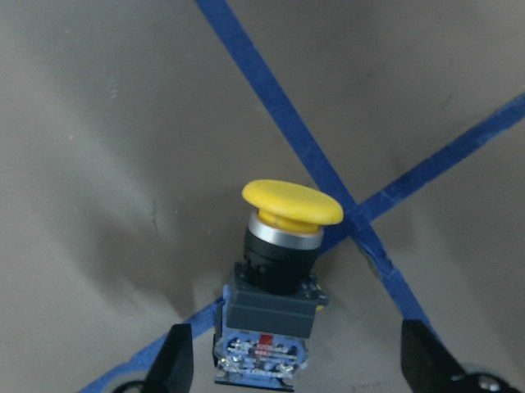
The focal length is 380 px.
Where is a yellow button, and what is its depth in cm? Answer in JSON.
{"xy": [294, 208], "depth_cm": 13.3}
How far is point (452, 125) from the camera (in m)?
0.17
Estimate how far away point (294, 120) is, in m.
0.16
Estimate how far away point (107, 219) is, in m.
0.16
